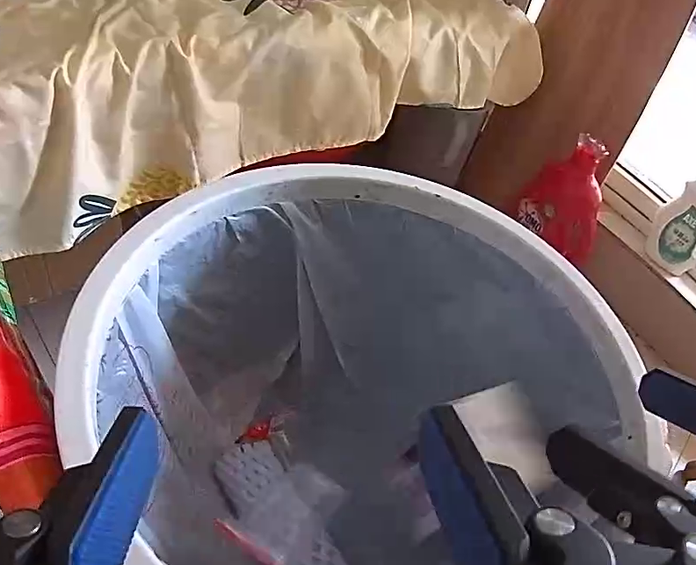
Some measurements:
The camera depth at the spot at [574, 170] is 92 cm.
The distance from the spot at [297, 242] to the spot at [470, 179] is 99 cm.
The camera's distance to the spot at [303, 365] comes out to 34 cm.
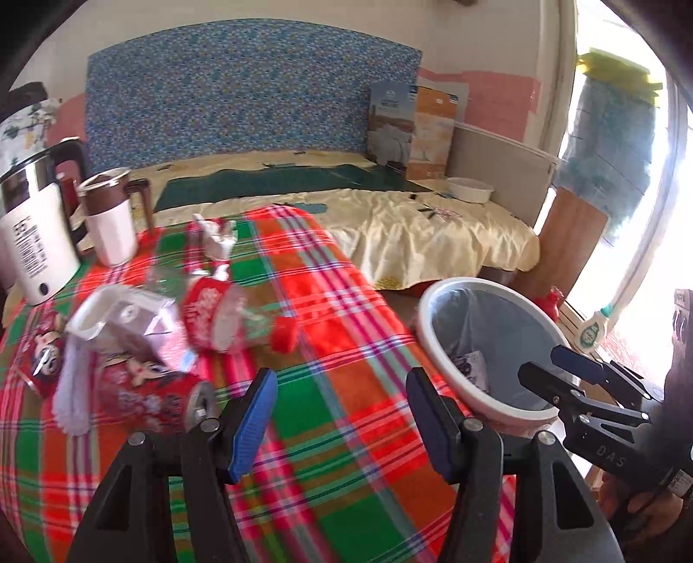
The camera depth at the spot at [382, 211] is 71 cm.
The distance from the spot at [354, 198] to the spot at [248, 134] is 86 cm.
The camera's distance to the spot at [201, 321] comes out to 18 cm.
